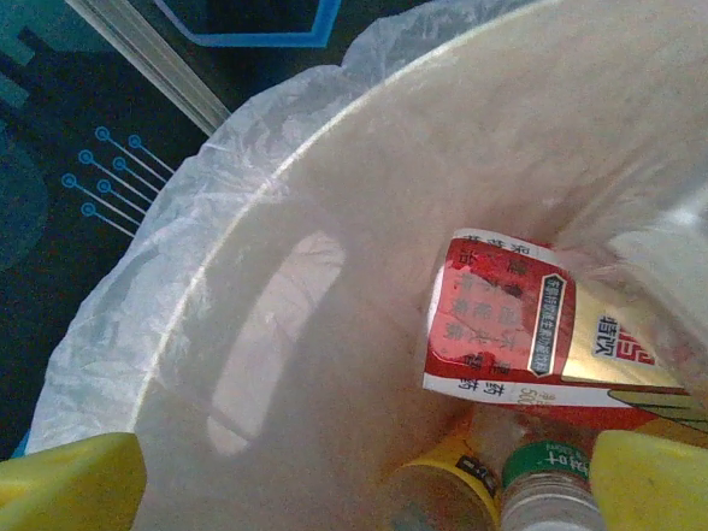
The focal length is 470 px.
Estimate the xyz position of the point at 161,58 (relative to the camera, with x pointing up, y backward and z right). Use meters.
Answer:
(0.268, -0.615, -0.248)

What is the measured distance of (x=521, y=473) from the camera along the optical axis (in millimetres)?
188

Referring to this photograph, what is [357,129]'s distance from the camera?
5.91 inches

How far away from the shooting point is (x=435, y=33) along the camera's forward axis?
0.140m

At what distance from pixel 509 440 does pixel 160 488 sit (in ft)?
0.512

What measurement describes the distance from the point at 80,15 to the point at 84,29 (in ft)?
0.050

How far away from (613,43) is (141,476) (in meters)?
0.167

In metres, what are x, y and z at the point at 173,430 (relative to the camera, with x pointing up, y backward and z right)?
(-0.050, -0.141, -0.054)

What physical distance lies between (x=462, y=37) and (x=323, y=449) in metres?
0.162

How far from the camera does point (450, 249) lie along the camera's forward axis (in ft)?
0.569

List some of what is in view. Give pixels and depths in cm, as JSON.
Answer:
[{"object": "red-label bottle", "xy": [501, 323], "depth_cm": 16.2}]

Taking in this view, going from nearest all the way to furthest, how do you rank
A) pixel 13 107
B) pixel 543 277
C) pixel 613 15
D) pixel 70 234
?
pixel 613 15 → pixel 543 277 → pixel 13 107 → pixel 70 234

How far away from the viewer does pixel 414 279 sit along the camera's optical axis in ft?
0.689

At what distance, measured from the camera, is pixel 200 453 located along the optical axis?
0.147 metres

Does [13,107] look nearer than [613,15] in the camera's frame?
No

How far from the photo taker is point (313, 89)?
145 mm

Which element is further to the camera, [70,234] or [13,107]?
[70,234]

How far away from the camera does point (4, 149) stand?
53.6cm
